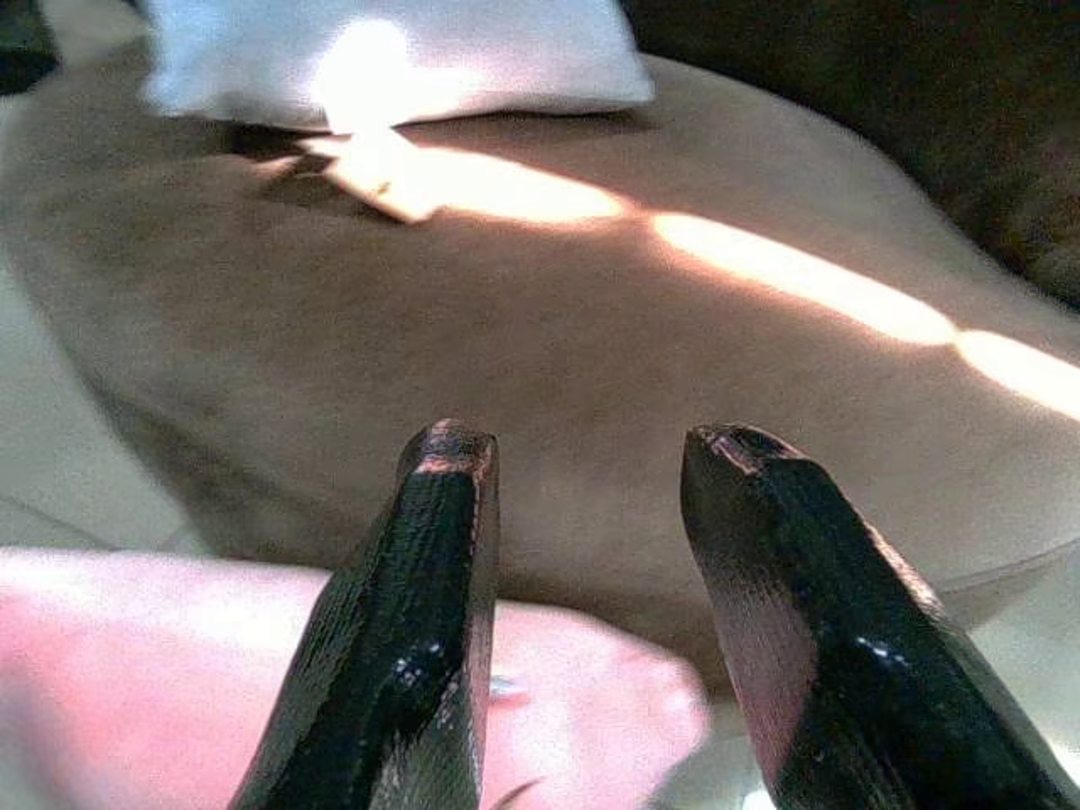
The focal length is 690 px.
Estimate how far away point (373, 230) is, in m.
0.336
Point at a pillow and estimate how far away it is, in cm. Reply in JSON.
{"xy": [343, 66], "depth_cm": 32.4}
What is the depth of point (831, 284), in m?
0.353
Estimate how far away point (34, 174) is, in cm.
39.2
